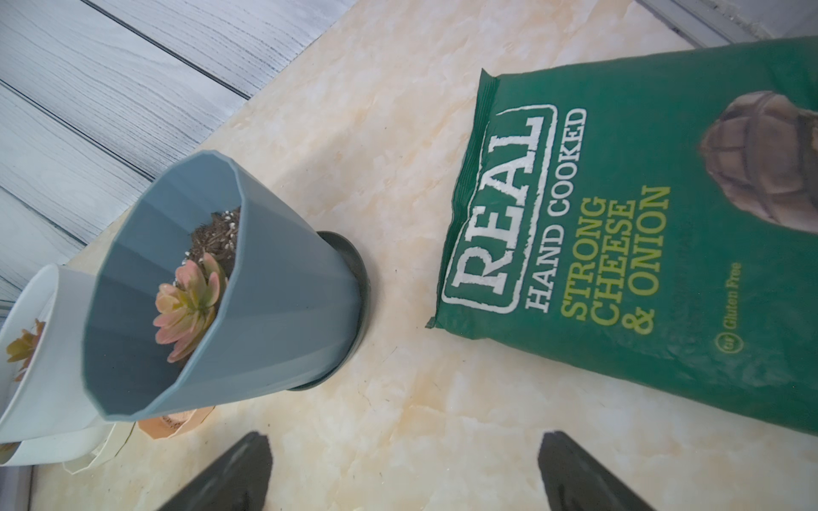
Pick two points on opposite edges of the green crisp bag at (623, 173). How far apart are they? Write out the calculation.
True size ≈ 17.7 cm
Edges: (623, 59), (623, 378)
Size in pixels = 378 − 59 = 319 px
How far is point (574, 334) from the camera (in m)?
0.144
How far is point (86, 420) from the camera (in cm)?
22.2
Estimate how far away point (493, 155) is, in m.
0.193
